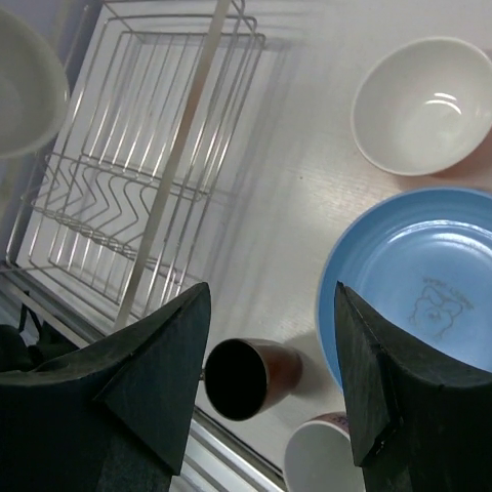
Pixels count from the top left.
How wide does the dark brown mug measure?
A. 6.3 cm
B. 3.0 cm
A.
What's the depth to the dark brown mug?
A. 71.0 cm
B. 37.8 cm
C. 20.1 cm
D. 10.7 cm
B.
What distance separates the bowl at (425, 107) from the camera?
A. 37.4 cm
B. 63.1 cm
A.
